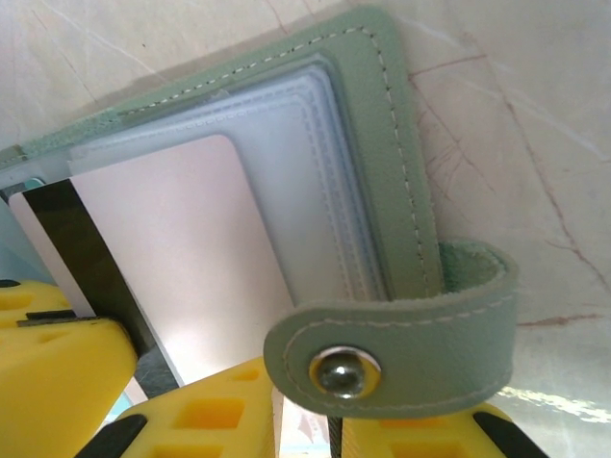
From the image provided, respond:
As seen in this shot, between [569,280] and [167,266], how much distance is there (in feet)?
0.25

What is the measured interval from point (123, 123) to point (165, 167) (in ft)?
0.07

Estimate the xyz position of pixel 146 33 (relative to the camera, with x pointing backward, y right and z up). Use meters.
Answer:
(-0.074, -0.031, 0.039)

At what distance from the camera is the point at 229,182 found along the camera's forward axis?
69 mm

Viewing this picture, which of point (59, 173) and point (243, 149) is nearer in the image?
point (243, 149)

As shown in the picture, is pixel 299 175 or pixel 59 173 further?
pixel 59 173

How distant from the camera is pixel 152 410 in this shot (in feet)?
0.21

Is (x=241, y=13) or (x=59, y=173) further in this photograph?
(x=59, y=173)

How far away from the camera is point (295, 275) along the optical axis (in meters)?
0.07

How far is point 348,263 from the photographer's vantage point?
2.80 inches

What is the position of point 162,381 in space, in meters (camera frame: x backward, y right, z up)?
(-0.100, -0.038, -0.041)

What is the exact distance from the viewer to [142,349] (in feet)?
0.31

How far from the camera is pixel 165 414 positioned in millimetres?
63

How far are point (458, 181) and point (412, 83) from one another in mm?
18

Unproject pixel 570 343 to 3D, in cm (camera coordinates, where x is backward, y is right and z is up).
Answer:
(-7.1, 5.0, -2.1)

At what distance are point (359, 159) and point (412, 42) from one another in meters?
0.02

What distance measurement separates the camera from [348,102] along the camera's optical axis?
0.07 meters

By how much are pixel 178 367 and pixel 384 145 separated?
0.243 ft

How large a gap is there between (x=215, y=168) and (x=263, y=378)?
42 mm

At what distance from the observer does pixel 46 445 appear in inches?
2.86

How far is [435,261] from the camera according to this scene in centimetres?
6.8
